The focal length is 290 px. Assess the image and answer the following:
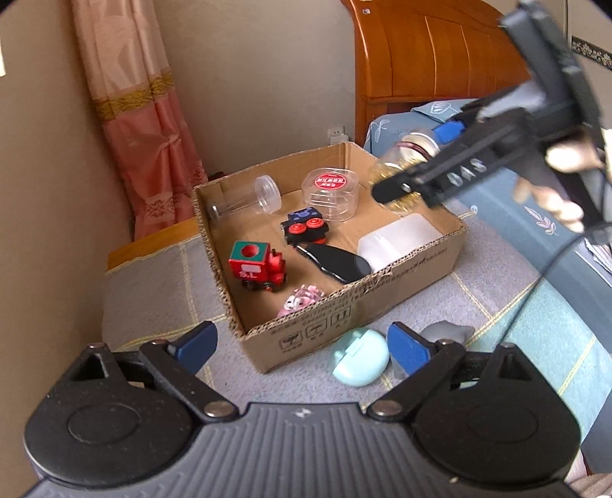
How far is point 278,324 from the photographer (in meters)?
0.20

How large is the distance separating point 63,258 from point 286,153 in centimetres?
102.1

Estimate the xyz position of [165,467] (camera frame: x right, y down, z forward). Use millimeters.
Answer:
(-25, 37, 36)

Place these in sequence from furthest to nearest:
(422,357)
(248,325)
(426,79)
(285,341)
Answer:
(426,79)
(248,325)
(285,341)
(422,357)

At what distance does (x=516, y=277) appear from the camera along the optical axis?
305mm

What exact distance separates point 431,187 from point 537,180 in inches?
3.65

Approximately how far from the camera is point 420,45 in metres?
0.87

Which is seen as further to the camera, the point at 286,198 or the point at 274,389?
the point at 286,198

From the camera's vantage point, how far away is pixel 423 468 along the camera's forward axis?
37 millimetres

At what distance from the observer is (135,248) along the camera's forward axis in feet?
1.28

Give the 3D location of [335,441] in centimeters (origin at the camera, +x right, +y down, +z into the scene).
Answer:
(0.6, 3.6, 4.7)

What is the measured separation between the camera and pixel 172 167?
2.313ft

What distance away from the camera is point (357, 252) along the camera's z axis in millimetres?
330

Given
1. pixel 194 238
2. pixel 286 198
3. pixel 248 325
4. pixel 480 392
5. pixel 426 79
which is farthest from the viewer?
pixel 426 79

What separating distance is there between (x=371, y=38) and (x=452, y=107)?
0.41 m

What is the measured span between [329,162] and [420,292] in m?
0.25

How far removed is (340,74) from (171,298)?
3.680 ft

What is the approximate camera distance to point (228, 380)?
25.2 cm

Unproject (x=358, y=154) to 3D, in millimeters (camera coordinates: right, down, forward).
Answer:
(84, -157, 412)

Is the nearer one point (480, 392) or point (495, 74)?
point (480, 392)

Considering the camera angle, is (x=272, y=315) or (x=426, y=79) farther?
(x=426, y=79)

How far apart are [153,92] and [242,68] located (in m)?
0.46

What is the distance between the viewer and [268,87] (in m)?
0.96
